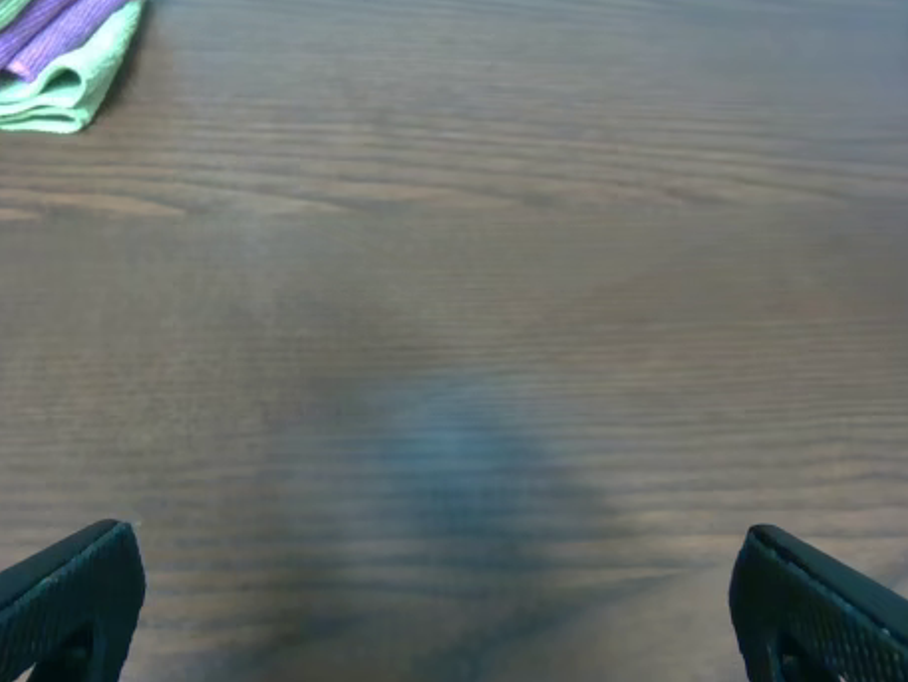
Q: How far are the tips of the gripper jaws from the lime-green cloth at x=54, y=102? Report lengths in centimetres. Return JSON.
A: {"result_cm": 31.5}
